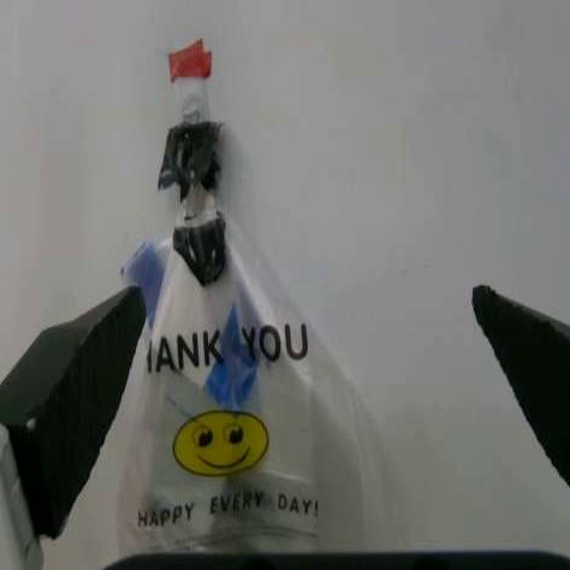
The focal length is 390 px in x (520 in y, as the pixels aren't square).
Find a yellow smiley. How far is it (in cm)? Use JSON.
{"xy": [218, 444], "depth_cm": 44.3}
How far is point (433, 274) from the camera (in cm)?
36.9
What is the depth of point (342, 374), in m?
0.416
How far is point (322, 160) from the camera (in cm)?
40.6
